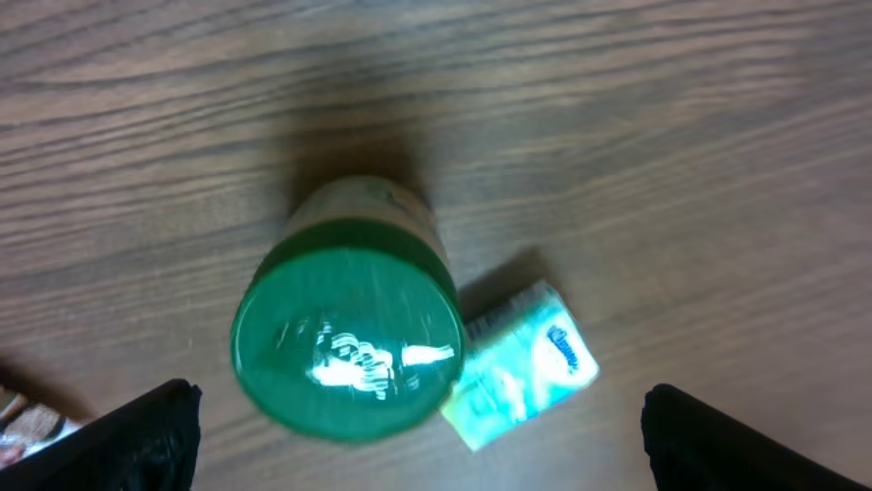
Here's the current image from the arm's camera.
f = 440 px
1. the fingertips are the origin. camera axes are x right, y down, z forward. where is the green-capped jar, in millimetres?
(-23, -10, 25)
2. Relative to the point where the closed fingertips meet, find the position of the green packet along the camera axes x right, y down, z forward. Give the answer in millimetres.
(45, 20, 104)
